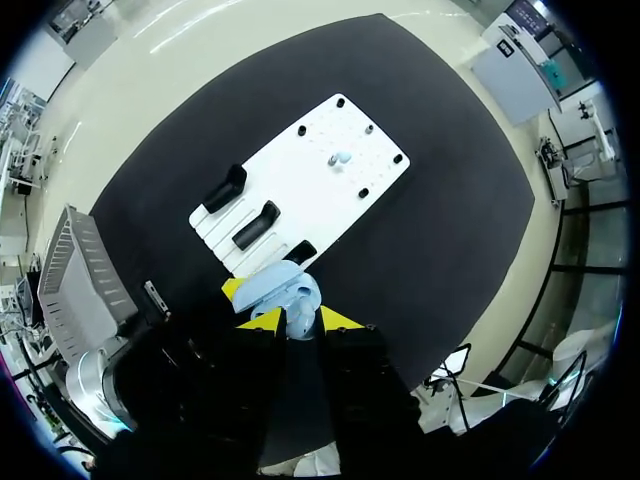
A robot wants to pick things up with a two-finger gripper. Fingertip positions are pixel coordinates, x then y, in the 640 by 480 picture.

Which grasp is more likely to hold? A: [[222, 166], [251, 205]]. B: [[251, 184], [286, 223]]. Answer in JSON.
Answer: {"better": "A", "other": "finger_hits_object"}

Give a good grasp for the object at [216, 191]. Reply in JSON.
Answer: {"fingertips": [[218, 181], [240, 205]]}

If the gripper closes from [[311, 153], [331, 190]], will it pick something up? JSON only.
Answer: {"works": false, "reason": "misses"}

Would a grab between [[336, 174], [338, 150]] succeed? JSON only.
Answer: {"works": true}

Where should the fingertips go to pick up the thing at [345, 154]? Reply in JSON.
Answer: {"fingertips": [[325, 146], [348, 180]]}

